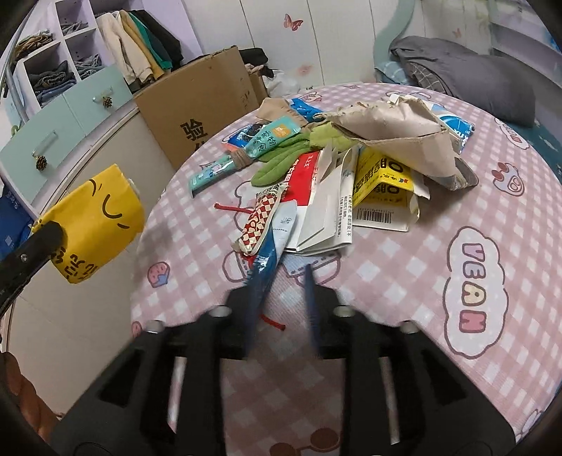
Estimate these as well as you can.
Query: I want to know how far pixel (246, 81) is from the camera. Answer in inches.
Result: 34 inches
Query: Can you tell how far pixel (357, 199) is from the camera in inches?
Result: 5 inches
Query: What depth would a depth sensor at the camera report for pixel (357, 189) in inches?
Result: 6 inches
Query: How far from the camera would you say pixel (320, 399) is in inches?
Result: 3 inches
